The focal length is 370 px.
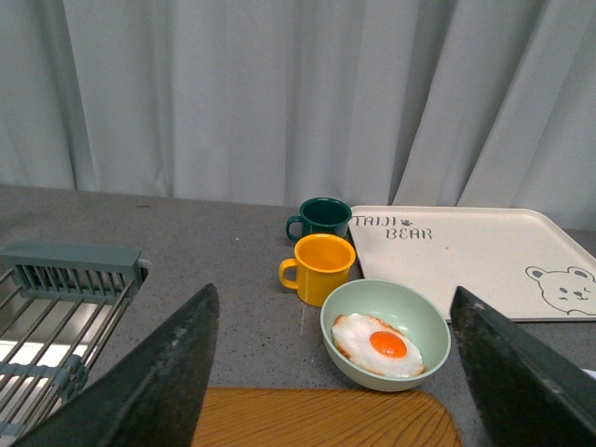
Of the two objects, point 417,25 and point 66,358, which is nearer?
point 66,358

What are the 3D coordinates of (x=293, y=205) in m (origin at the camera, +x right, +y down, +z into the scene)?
(-0.007, -0.044, 0.692)

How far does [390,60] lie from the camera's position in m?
0.535

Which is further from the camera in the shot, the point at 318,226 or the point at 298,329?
the point at 318,226

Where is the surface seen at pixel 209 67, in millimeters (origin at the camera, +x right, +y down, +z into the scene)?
(-133, -242, 555)

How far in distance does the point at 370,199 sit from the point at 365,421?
0.408m

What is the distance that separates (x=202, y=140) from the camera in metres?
0.623

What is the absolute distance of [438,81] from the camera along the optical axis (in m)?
0.544

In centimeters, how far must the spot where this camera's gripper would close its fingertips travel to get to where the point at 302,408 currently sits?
28.6

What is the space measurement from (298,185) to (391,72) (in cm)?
24.0

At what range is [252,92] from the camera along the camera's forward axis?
0.572m

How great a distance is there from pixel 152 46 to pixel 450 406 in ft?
2.022

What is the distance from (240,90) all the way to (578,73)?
1.655ft

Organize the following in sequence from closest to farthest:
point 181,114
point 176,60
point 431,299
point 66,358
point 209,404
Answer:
point 209,404 → point 66,358 → point 431,299 → point 176,60 → point 181,114

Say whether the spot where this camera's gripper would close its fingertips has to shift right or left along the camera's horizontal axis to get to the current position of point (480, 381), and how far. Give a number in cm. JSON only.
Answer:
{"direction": "right", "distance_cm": 3.1}

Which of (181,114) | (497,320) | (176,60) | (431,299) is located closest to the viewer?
(497,320)

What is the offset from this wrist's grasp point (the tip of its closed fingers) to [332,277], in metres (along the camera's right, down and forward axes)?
(0.032, 0.040, 0.341)

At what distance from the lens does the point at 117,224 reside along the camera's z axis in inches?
24.07

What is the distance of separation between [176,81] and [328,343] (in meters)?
0.452

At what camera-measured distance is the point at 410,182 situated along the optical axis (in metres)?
0.646

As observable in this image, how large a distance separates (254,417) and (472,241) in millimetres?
463

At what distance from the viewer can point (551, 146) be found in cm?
61.0

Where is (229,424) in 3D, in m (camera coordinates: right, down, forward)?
(-0.061, 0.174, 0.329)

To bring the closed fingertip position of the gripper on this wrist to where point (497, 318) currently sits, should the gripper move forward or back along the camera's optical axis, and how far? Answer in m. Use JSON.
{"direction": "back", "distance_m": 0.018}

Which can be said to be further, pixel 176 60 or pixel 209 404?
pixel 176 60

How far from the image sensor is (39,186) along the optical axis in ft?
2.293

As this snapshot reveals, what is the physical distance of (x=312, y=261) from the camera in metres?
0.490
